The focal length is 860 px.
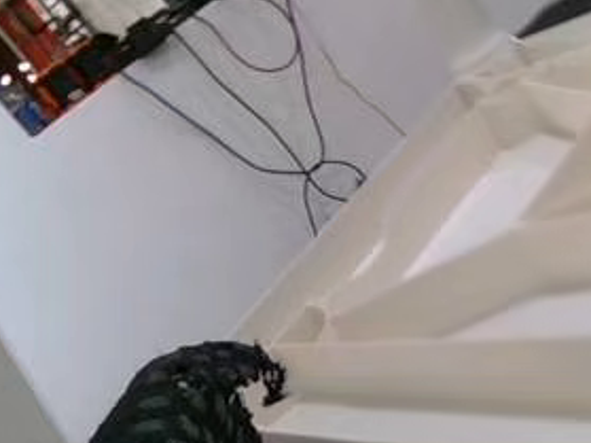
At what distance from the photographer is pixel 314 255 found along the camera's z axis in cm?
46.8

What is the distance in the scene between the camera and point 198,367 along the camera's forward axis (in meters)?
0.090

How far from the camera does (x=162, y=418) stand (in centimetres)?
7.8

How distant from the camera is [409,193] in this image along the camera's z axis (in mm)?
485
